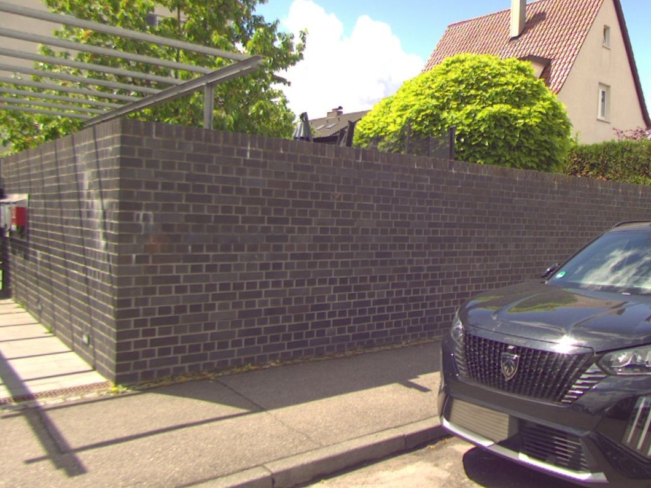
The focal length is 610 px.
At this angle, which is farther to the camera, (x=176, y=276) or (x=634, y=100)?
(x=634, y=100)

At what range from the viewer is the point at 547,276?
4422 mm

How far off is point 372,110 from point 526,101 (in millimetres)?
2745

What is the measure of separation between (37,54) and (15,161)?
300 cm

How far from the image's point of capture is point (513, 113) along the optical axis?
29.4ft

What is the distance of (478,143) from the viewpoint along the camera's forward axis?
899 cm

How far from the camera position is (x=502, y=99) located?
9.28 meters

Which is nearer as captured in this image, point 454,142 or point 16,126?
point 454,142

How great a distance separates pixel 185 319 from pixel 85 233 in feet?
4.44

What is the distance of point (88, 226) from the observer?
559 centimetres

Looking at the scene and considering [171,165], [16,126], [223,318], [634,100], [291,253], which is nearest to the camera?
[171,165]

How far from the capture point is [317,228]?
19.1 ft

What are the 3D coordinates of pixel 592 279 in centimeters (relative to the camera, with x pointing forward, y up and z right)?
(394, -23, 180)

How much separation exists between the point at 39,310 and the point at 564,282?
588 centimetres

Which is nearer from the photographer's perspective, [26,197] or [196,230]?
[196,230]

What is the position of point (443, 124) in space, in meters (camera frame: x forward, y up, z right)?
(9.23, 1.77, 1.83)

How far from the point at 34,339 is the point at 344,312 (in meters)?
3.01

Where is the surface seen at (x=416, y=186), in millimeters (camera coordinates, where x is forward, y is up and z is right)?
(6499, 601, 989)

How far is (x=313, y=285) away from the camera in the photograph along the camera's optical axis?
585 centimetres

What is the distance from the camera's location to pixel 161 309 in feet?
16.6

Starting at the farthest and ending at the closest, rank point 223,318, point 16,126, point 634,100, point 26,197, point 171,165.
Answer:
point 634,100, point 16,126, point 26,197, point 223,318, point 171,165

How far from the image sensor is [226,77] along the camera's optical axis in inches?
240

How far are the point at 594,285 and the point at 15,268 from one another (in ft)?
25.1
